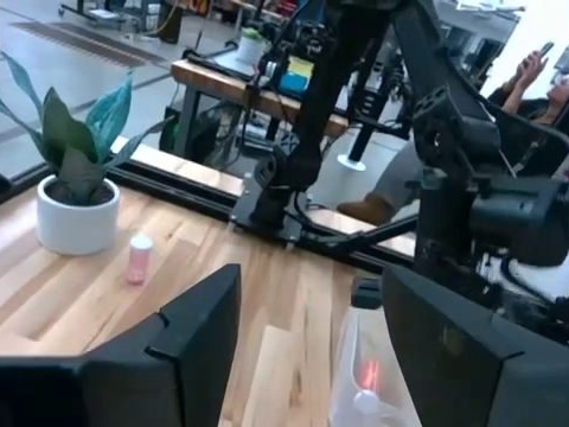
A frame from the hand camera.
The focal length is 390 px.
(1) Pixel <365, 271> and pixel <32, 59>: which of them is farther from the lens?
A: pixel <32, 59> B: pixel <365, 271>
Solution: A
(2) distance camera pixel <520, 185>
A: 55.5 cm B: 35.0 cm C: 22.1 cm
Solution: B
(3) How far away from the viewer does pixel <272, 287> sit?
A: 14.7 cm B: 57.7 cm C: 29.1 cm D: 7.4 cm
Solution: B
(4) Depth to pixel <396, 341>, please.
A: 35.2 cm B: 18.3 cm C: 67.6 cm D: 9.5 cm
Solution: D
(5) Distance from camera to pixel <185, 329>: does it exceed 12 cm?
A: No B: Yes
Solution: A
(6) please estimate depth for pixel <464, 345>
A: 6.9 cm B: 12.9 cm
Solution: A
